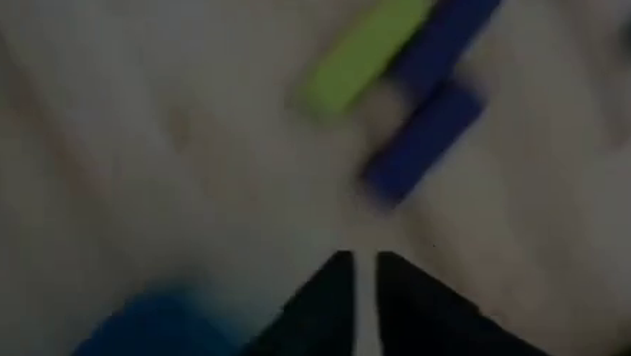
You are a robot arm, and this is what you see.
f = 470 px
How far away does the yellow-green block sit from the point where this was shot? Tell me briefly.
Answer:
About 9 in from the camera.
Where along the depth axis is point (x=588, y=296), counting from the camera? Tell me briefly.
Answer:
The depth is 10 in.
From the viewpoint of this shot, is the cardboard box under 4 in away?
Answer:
I can't find the cardboard box in this picture.
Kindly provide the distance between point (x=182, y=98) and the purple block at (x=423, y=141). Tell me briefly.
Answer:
Estimated: 5 in.
